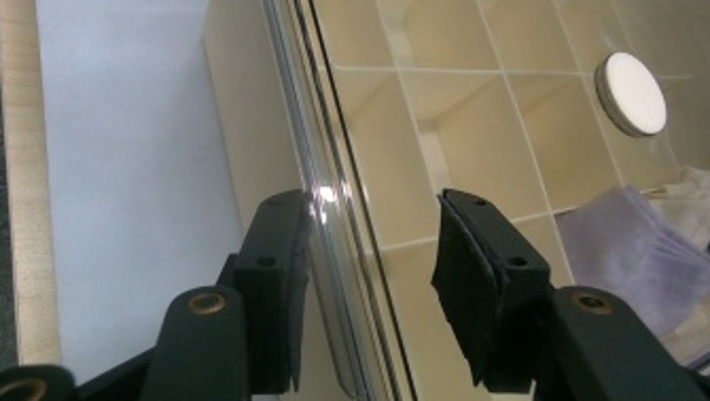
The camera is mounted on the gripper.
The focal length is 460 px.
- Answer this for the image: the point at x=374, y=304 closer to the camera than the point at x=54, y=300?
[a] No
[b] Yes
- b
- Answer this for the image: the point at x=384, y=336 closer to the camera than the point at x=168, y=113?
[a] Yes
[b] No
- a
- I want to know how far the point at x=365, y=98 is from the camera.
[a] 389 mm
[b] 88 mm
[c] 816 mm
[d] 185 mm
- d
- How far into the scene is the point at x=405, y=117, counting from the camera?
[a] 42 mm
[b] 346 mm
[c] 84 mm
[d] 171 mm
- d
